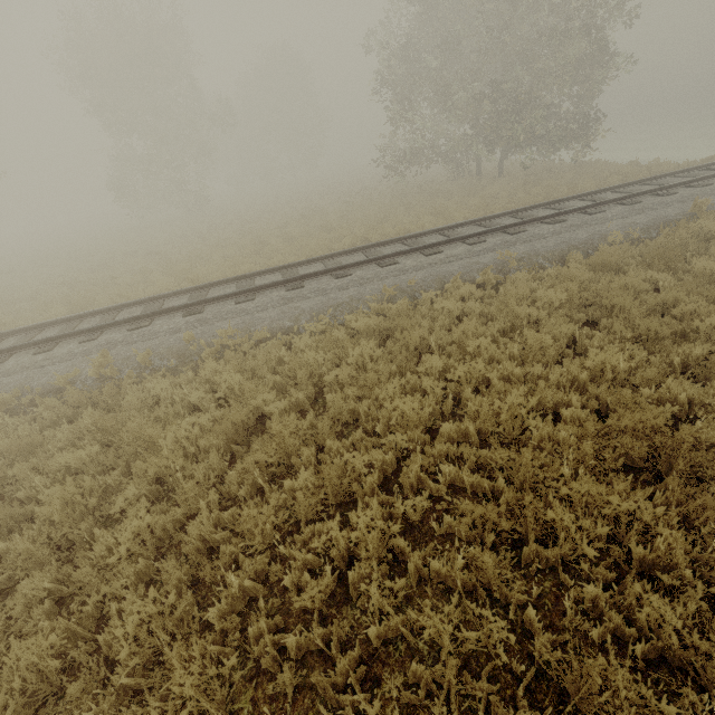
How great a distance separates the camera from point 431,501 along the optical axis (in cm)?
436

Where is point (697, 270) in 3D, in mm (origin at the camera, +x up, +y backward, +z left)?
(1789, -7387, -7029)

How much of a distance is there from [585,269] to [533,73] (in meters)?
17.5

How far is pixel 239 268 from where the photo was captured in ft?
44.0

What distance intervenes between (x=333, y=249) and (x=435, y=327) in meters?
8.54

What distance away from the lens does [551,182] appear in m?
17.7

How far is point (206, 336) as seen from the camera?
8.48 m

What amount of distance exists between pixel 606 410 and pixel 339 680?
182 inches

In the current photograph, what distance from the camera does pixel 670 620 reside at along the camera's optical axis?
2652mm

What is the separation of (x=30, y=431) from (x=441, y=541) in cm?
757

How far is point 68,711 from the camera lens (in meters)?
2.96

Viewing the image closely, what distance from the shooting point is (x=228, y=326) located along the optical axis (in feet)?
26.9

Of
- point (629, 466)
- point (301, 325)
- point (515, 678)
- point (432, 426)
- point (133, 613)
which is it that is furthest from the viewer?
point (301, 325)

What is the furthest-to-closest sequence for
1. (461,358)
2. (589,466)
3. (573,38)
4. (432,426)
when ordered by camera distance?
1. (573,38)
2. (461,358)
3. (432,426)
4. (589,466)

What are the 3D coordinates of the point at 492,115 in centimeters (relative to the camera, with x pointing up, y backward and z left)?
(1222, -1806, -680)

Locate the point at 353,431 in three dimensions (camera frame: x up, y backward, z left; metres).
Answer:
(-1.11, -5.33, 0.06)

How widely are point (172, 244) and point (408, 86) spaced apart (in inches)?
625

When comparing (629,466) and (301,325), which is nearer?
(629,466)

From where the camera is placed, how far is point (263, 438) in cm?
586

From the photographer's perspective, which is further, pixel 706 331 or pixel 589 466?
pixel 706 331

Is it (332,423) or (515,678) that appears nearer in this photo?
(515,678)

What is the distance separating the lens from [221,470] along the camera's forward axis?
5.29 m
